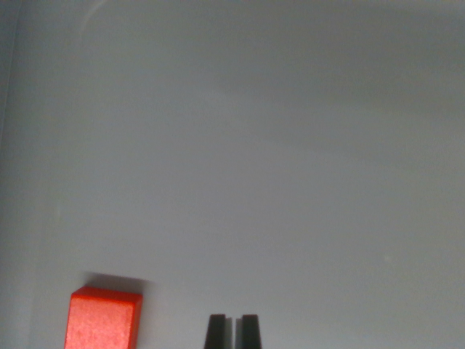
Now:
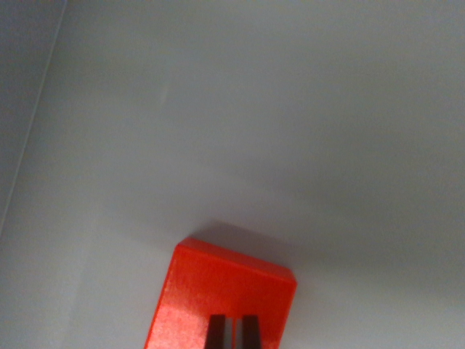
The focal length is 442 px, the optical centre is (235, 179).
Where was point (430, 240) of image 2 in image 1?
[207, 266]
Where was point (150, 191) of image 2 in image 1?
[58, 266]
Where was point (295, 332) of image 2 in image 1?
[147, 327]
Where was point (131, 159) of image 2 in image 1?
[45, 250]
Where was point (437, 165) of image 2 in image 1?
[204, 227]
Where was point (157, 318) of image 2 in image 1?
[67, 332]
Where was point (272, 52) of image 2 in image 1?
[110, 183]
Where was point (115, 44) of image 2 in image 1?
[27, 191]
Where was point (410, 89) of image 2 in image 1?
[183, 191]
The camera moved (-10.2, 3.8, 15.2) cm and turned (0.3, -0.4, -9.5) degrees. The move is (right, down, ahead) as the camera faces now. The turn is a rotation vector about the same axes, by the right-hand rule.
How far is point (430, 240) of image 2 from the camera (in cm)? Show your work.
In image 1: (207, 266)
Lens distortion: small
With the camera's turn undone = (207, 266) rotated by (-0.3, 0.4, 9.5) degrees = (196, 263)
Disparity in x = 196 - 430 = -234 px
Pixels from centre = 196 - 235 = -39 px
Depth = (focal length · move right - pixels from centre · move ahead) / disparity = (442 · (-10.2) - (-39) · 15.2) / (-234) = (-4508.4 - (-592.8)) / (-234) = -3915.6 / (-234) = 16.7 cm
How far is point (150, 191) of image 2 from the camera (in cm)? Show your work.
In image 1: (58, 266)
Lens distortion: small
With the camera's turn undone = (58, 266) rotated by (-0.3, 0.4, 9.5) degrees = (49, 238)
Disparity in x = 49 - 150 = -101 px
Pixels from centre = 49 - 235 = -186 px
Depth = (focal length · move right - pixels from centre · move ahead) / disparity = (442 · (-10.2) - (-186) · 15.2) / (-101) = (-4508.4 - (-2827.2)) / (-101) = -1681.2 / (-101) = 16.6 cm
